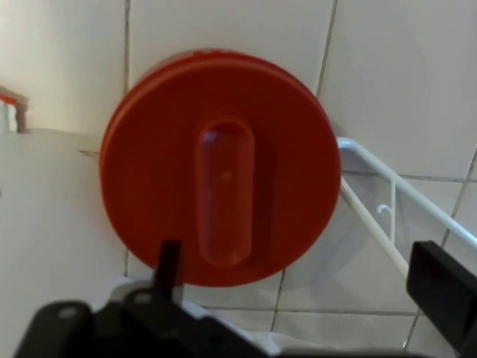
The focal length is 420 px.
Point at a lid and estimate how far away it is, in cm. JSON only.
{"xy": [220, 161], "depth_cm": 19.1}
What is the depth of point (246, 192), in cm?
19.6
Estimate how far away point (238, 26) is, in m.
0.233
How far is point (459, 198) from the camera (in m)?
0.289
